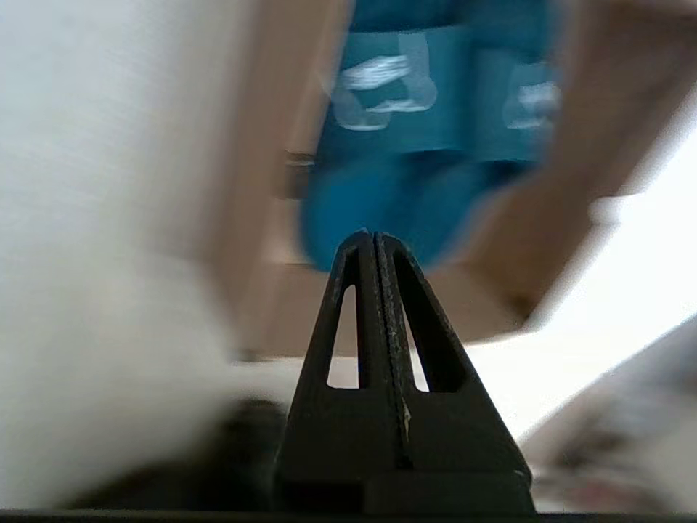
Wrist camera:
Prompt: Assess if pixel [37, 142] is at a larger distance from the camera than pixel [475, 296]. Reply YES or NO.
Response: NO

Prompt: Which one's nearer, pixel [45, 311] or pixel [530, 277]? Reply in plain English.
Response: Pixel [45, 311] is closest.

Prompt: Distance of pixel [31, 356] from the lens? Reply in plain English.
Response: Maybe 38.4cm.

